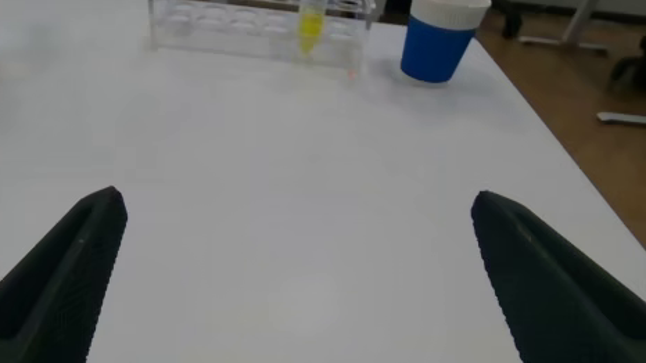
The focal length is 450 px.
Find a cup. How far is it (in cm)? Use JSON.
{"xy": [449, 6], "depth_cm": 42.8}
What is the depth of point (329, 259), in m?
0.298
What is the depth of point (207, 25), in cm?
50.1
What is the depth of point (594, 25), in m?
3.098
